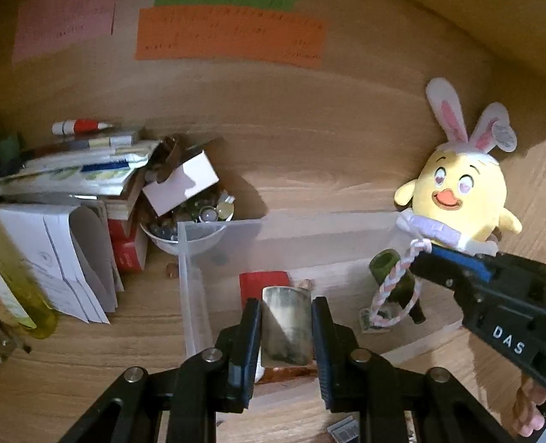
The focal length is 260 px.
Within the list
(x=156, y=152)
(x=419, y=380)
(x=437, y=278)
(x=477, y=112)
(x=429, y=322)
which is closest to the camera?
(x=419, y=380)

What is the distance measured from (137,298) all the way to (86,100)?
0.758 feet

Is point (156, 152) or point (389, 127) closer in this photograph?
point (156, 152)

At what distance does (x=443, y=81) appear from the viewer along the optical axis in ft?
0.91

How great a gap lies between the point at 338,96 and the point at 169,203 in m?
0.23

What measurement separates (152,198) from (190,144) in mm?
90

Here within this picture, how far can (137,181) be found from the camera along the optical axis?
8.91 inches

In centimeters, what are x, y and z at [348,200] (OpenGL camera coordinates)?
(11.9, 3.4, -40.3)

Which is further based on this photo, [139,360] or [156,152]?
[156,152]

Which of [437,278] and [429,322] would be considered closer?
[437,278]

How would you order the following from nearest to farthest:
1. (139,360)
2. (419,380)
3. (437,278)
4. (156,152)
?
(419,380) → (437,278) → (139,360) → (156,152)

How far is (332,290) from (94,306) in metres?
0.25

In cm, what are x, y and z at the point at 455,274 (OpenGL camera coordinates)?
(11.4, -3.1, -13.3)

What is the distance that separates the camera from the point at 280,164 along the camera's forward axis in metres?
0.34

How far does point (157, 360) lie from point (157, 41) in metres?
0.31

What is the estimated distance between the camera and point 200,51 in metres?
0.23

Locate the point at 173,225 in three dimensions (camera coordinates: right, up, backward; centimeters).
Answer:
(-10.2, -0.3, -25.3)

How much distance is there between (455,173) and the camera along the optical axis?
29.4cm

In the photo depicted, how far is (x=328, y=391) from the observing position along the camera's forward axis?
2.48 inches

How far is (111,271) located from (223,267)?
119mm

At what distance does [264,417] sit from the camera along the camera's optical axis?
16.8 centimetres

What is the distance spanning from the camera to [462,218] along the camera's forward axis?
284 millimetres

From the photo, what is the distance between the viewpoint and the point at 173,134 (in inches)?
10.98
